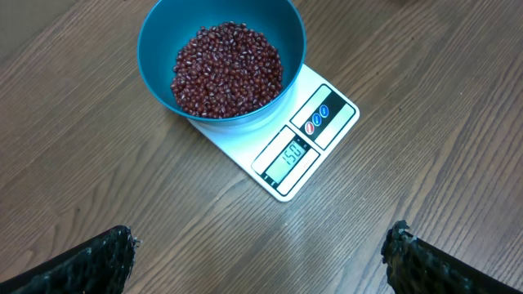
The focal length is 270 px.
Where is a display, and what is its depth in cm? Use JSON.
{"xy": [289, 156], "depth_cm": 31.5}
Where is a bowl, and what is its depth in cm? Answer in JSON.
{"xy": [176, 16], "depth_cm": 29.6}
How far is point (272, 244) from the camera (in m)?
0.307
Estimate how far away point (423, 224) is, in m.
0.307
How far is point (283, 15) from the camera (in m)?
0.284
